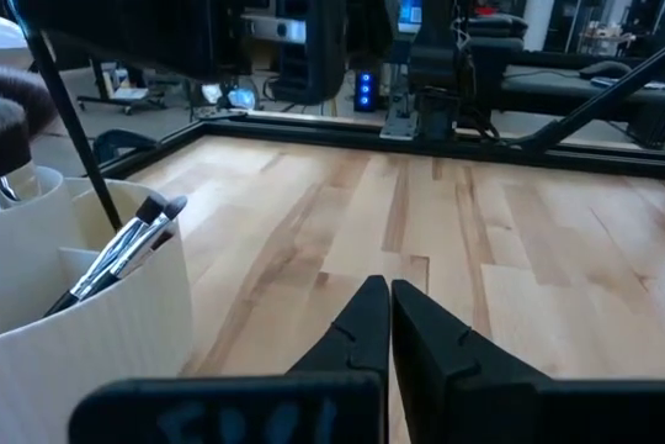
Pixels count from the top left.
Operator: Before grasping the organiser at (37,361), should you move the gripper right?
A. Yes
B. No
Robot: B
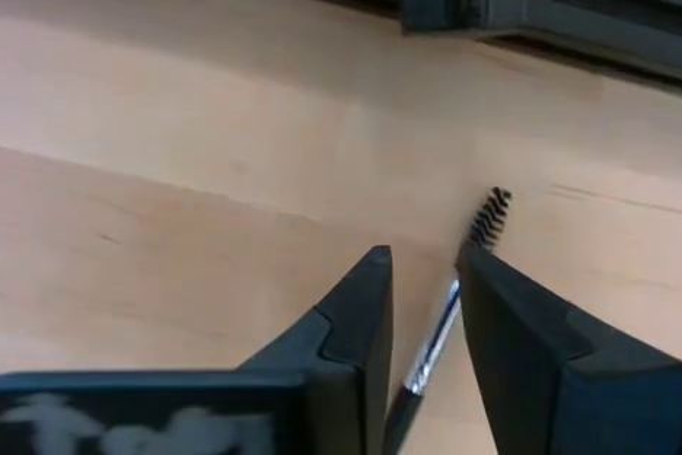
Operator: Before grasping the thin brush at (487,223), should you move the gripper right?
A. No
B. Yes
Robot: B
